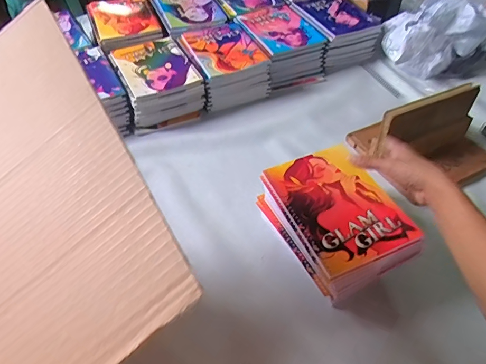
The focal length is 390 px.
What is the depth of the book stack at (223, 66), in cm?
92.9
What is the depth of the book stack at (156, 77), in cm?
88.1
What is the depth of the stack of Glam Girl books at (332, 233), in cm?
57.1
